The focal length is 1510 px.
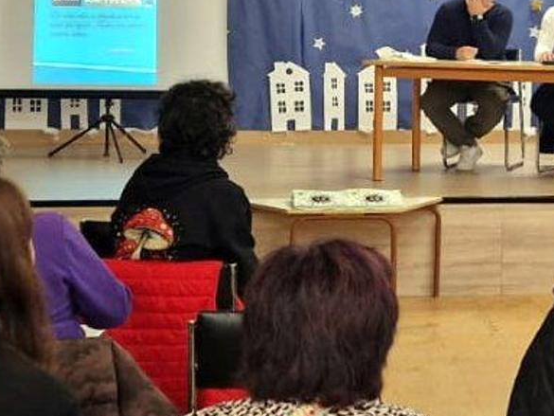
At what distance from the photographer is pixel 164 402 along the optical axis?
122 inches

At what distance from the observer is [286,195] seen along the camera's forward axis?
24.3 feet

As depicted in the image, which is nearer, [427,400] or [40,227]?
[40,227]

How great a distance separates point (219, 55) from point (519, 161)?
227cm

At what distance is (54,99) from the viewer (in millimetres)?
10575

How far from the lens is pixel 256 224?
705cm

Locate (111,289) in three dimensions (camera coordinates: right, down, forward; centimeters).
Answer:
(-36, 18, 325)

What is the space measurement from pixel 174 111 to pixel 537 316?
9.44 feet

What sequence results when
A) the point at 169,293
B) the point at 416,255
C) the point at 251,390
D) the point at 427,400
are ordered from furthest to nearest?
the point at 416,255 → the point at 427,400 → the point at 169,293 → the point at 251,390

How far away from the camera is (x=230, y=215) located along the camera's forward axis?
4311mm

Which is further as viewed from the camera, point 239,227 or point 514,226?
point 514,226

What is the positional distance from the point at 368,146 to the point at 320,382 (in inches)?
349

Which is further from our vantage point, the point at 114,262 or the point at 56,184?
the point at 56,184

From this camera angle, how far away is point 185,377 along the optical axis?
4003 mm

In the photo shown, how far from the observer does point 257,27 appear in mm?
10856

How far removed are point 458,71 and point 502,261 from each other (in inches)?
42.6

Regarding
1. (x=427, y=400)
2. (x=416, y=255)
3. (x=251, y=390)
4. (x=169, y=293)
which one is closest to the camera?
(x=251, y=390)

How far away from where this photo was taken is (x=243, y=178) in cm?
821

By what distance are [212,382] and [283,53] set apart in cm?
759

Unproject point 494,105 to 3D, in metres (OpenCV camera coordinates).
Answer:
(1.24, -0.58, 8.65)

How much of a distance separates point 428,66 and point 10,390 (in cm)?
598

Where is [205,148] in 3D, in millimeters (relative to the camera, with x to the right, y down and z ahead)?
(-204, -171, 4338)

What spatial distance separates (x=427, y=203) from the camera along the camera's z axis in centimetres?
697
